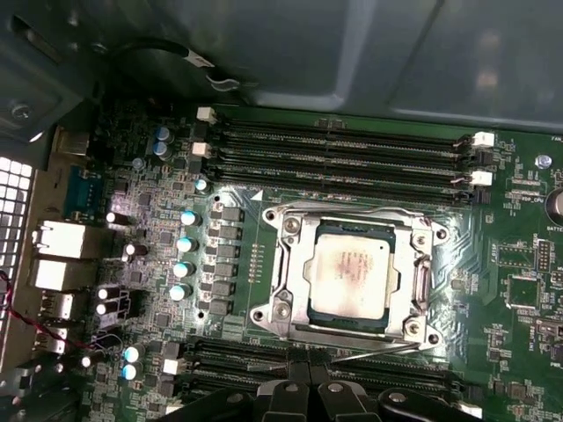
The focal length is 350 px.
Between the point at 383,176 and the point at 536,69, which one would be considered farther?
the point at 383,176

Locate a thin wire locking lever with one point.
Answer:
(377, 351)

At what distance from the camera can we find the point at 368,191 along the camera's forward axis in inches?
7.59

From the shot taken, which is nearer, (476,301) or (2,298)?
(2,298)

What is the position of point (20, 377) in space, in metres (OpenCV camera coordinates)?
(-0.129, 0.080, 0.170)

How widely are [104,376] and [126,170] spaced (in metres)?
0.118

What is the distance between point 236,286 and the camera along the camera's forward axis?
194 millimetres

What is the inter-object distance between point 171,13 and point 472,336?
21.0cm

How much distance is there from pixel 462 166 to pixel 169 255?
17.0cm

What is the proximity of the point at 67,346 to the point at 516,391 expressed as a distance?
0.236m

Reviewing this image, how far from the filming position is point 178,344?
0.572ft

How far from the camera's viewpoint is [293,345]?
18.7cm

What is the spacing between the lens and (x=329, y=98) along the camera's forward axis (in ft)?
0.634

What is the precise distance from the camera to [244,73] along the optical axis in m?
0.178

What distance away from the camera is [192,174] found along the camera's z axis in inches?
7.99

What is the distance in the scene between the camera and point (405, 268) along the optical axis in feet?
0.598

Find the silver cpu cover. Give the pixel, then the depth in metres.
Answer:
[294, 264], 0.188 metres

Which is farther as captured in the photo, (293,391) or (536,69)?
(536,69)

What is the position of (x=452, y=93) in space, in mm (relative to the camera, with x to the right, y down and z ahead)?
(83, -59, 167)
